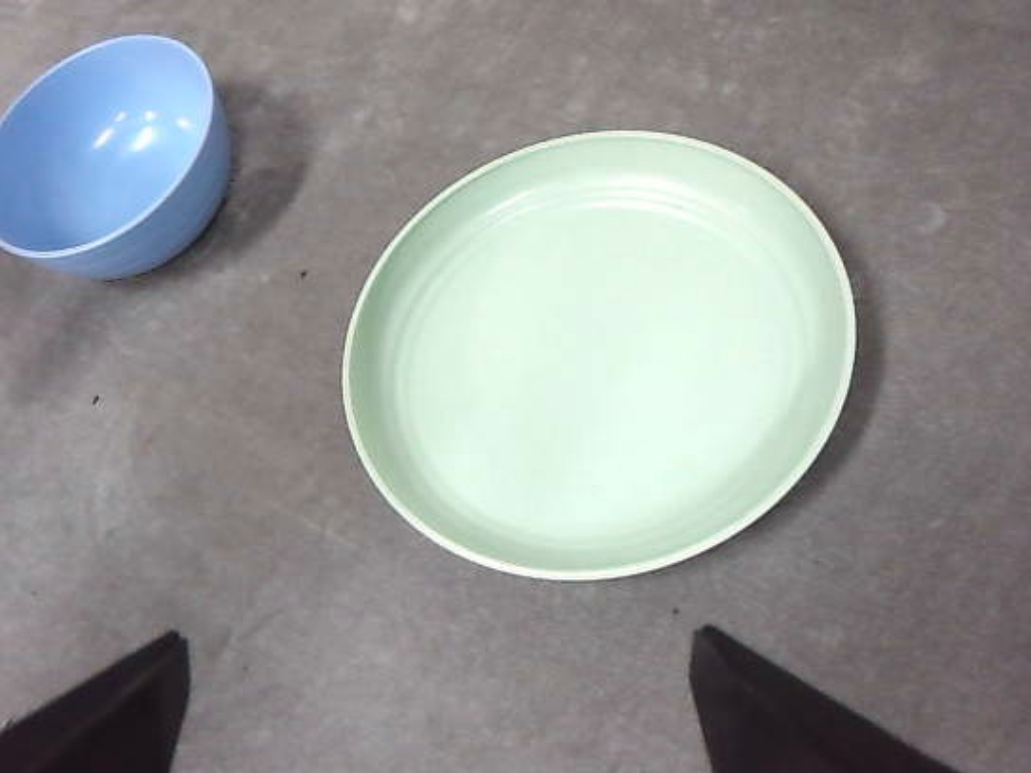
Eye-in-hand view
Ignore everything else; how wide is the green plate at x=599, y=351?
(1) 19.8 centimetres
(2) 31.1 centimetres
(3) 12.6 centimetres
(1)

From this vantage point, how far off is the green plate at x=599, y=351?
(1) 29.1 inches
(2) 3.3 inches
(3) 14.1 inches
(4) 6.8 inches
(3)

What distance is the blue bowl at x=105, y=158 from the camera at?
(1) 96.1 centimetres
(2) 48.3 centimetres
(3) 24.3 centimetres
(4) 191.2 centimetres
(2)

